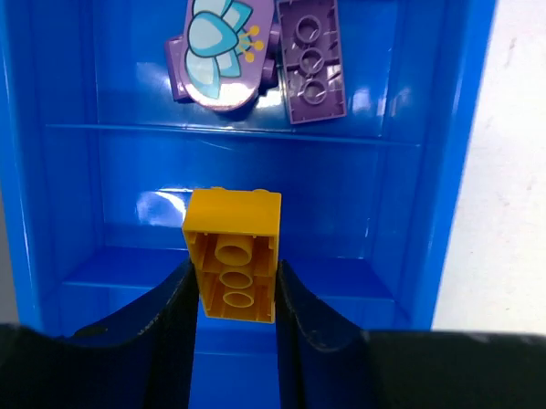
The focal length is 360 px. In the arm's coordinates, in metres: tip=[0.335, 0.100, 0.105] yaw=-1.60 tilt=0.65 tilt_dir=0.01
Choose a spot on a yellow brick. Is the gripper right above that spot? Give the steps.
Yellow brick: pixel (233, 254)
Where the gripper would land: (238, 263)
Offset right in the picture ≈ 0.000 m
Offset up in the picture ≈ 0.009 m
Picture right, in the arm's axes = (cos(yaw), sin(yaw)) = (cos(-1.60), sin(-1.60)) = (-0.029, -1.000)
Picture up, in the arm's axes = (-sin(yaw), cos(yaw)) = (1.000, -0.029)
Move = offset right · picture right + offset up · picture up = 0.000 · (-0.029, -1.000) + 0.009 · (1.000, -0.029) = (0.009, 0.000) m
Goal = tip + move = (0.335, 0.100) + (0.009, 0.000) = (0.344, 0.100) m
Distance to move = √(0.009² + 0.000²) = 0.009 m
Lined up (within 0.02 m)? 0.009 < 0.02, so yes
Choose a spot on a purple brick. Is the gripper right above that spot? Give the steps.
Purple brick: pixel (309, 59)
Where the gripper would land: (238, 263)
Offset right in the picture ≈ 0.034 m
Offset up in the picture ≈ 0.094 m
Picture right, in the arm's axes = (cos(yaw), sin(yaw)) = (cos(-1.60), sin(-1.60)) = (-0.029, -1.000)
Picture up, in the arm's axes = (-sin(yaw), cos(yaw)) = (1.000, -0.029)
Move = offset right · picture right + offset up · picture up = 0.034 · (-0.029, -1.000) + 0.094 · (1.000, -0.029) = (0.093, -0.037) m
Goal = tip + move = (0.335, 0.100) + (0.093, -0.037) = (0.428, 0.063) m
Distance to move = √(0.093² + (-0.037)²) = 0.100 m
Lined up (within 0.02 m)? 0.100 ≥ 0.02, so no
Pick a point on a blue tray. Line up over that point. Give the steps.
Blue tray: pixel (452, 137)
Where the gripper would land: (238, 263)
Offset right in the picture ≈ 0.088 m
Offset up in the picture ≈ 0.053 m
Picture right, in the arm's axes = (cos(yaw), sin(yaw)) = (cos(-1.60), sin(-1.60)) = (-0.029, -1.000)
Picture up, in the arm's axes = (-sin(yaw), cos(yaw)) = (1.000, -0.029)
Move = offset right · picture right + offset up · picture up = 0.088 · (-0.029, -1.000) + 0.053 · (1.000, -0.029) = (0.050, -0.090) m
Goal = tip + move = (0.335, 0.100) + (0.050, -0.090) = (0.385, 0.010) m
Distance to move = √(0.050² + (-0.090)²) = 0.103 m
Lined up already (within 0.02 m)? 0.103 ≥ 0.02, so no
